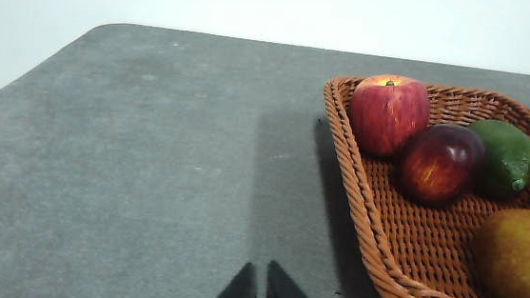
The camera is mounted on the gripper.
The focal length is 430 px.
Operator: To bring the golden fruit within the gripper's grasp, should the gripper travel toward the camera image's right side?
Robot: Yes
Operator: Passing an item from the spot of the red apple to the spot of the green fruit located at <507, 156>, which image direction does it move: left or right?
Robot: Right
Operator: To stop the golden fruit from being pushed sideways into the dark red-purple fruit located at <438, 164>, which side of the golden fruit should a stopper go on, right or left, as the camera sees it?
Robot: Left
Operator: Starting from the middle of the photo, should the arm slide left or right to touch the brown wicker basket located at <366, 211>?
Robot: Right
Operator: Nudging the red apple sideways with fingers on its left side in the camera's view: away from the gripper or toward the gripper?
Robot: Away from the gripper
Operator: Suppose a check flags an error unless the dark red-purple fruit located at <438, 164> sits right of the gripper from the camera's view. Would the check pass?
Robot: Yes
